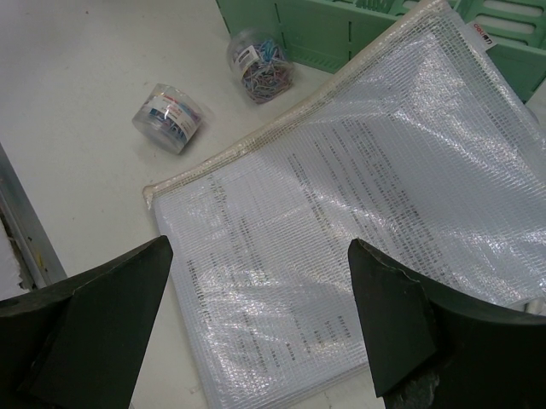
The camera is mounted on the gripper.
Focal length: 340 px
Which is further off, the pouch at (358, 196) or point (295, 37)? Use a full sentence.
When the pouch at (358, 196) and point (295, 37) are compared by camera distance, the farther is point (295, 37).
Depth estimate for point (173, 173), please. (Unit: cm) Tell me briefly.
The camera is separated from point (173, 173) by 37.5 cm.
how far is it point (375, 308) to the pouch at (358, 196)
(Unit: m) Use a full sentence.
distance from point (375, 308) to the pouch at (358, 196) is roughly 0.189 m
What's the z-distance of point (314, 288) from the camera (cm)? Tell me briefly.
The camera sees point (314, 288) at a depth of 28.4 cm.
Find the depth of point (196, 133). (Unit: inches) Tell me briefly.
From the lens, point (196, 133) is about 15.2 in away.
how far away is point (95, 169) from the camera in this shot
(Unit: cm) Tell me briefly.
The distance between the lens and point (95, 169) is 40.1 cm.
